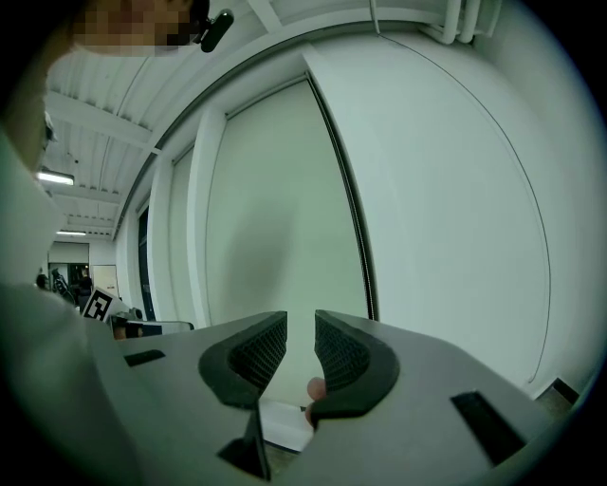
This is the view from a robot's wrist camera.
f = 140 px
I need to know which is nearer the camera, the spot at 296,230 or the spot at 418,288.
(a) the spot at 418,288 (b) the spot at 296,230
a
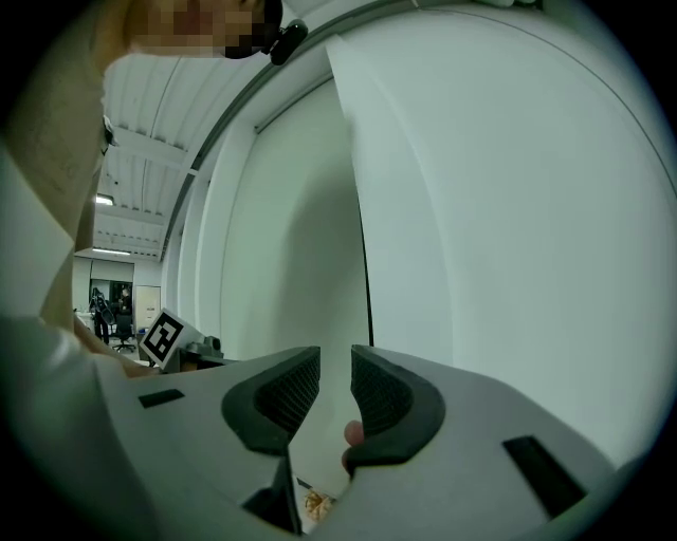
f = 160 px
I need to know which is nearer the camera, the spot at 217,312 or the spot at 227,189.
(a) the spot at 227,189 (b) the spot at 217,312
b
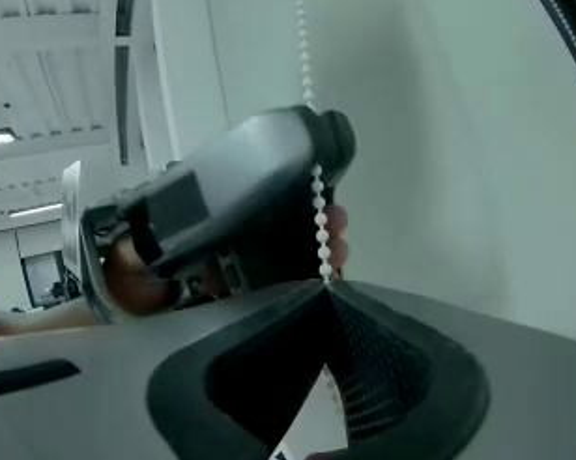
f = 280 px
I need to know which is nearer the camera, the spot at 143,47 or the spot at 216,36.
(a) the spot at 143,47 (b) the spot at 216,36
b
